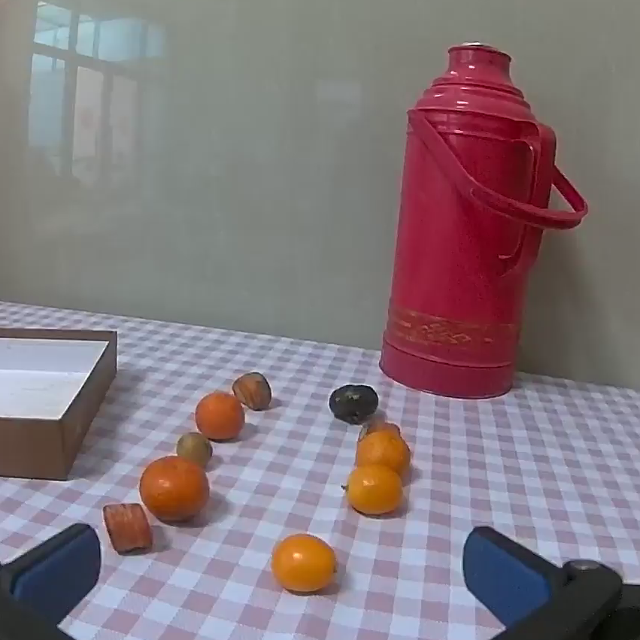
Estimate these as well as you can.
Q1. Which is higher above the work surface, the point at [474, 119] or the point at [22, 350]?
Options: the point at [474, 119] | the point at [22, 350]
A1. the point at [474, 119]

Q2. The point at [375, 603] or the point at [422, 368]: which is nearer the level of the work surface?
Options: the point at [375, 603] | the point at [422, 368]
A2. the point at [375, 603]

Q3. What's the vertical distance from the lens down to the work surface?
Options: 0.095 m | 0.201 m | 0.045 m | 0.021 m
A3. 0.201 m

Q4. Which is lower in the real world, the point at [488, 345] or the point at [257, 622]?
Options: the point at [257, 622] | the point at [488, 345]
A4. the point at [257, 622]

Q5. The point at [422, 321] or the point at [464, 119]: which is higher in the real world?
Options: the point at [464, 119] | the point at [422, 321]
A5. the point at [464, 119]

